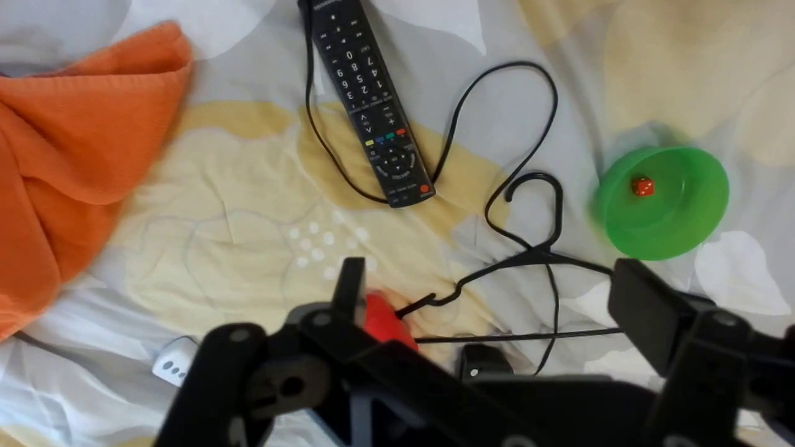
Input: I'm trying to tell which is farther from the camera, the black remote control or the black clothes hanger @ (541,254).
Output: the black clothes hanger
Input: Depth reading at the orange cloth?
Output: around 40.8 cm
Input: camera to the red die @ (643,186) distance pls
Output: around 45.4 cm
